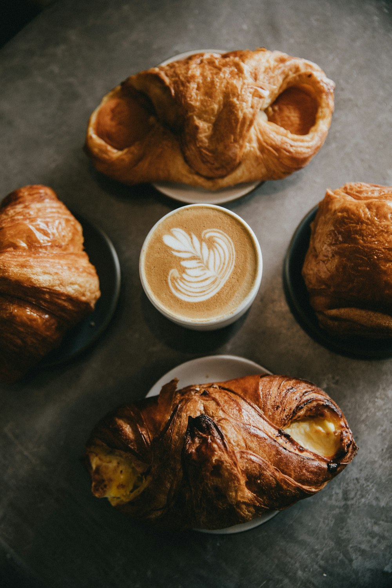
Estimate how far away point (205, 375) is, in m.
0.492
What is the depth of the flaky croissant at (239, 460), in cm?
44.5
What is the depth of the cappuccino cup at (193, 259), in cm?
46.7
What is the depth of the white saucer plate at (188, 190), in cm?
52.0
